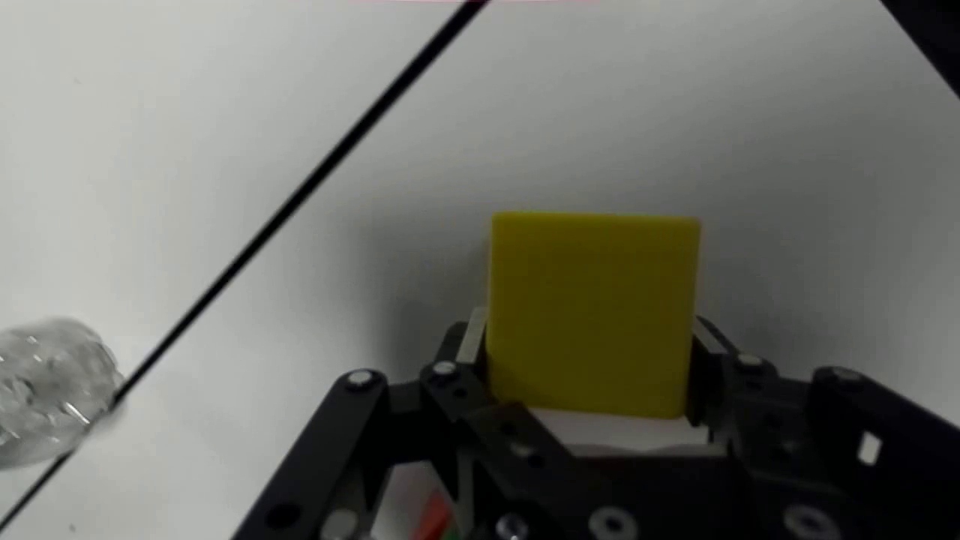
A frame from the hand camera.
The estimated width of the yellow block at (591, 272) is 2.1 in.
The scene depth at the yellow block at (591, 272) is 5.3 in.
